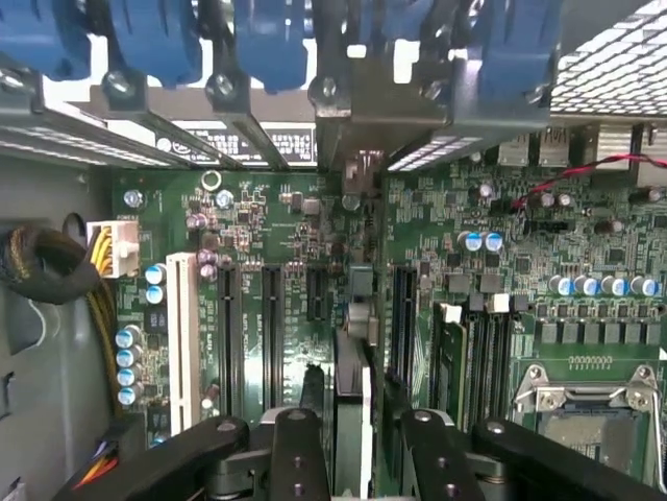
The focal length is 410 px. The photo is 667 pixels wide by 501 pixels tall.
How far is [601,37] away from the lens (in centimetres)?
8.8

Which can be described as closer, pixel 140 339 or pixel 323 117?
pixel 323 117

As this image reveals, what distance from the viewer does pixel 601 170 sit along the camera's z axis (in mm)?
170

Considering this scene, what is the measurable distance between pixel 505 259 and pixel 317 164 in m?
0.100

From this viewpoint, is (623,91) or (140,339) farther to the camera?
(140,339)

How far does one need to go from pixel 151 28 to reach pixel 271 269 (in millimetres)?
133

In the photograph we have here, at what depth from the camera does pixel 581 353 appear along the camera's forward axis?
201mm

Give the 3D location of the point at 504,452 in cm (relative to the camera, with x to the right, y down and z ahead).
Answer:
(3.8, 4.4, 9.0)

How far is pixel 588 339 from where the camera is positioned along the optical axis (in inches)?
7.65

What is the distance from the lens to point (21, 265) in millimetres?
127

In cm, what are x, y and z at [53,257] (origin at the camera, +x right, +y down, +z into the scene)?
(-9.7, 0.1, 14.1)

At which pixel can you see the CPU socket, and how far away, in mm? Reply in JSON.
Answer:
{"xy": [588, 418], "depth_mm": 203}

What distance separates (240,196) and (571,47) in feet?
0.458

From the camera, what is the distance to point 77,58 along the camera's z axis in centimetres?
7.2

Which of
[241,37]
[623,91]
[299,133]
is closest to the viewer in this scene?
[241,37]

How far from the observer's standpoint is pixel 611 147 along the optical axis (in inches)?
6.45

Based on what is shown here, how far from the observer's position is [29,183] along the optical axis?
0.475ft

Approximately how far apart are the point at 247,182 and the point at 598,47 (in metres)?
0.140

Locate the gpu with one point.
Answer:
(355, 343)
